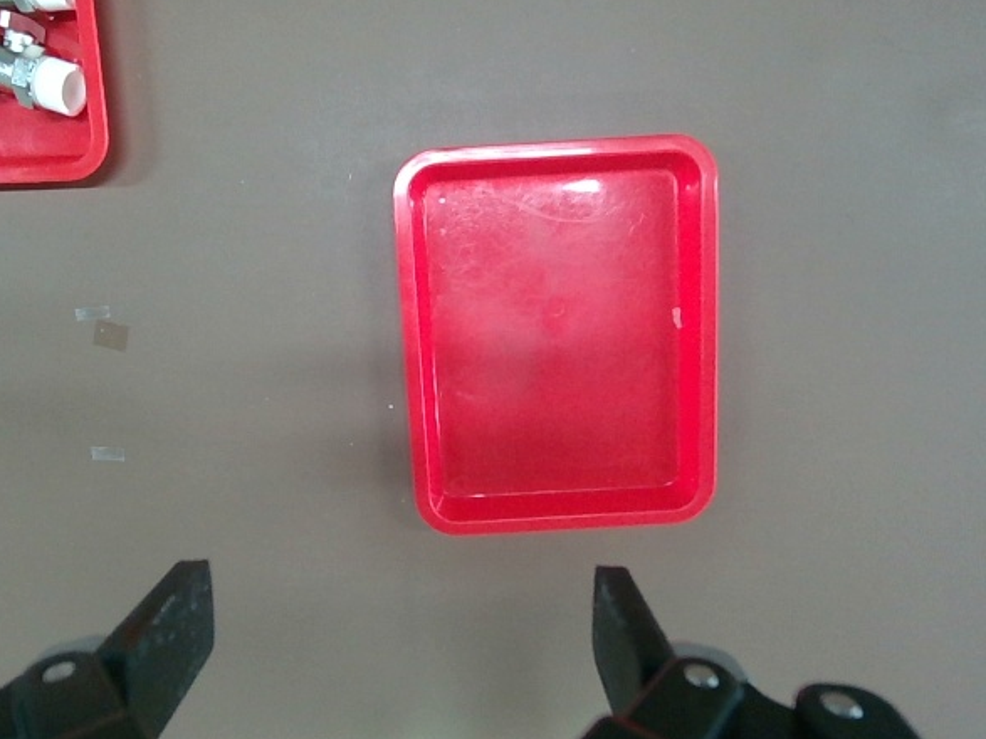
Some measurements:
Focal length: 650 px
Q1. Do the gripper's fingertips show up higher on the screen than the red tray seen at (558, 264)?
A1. No

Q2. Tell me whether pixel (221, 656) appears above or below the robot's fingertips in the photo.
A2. Below

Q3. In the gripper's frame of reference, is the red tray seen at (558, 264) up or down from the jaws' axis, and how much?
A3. 81mm up

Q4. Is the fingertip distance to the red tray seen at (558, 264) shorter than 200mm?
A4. No

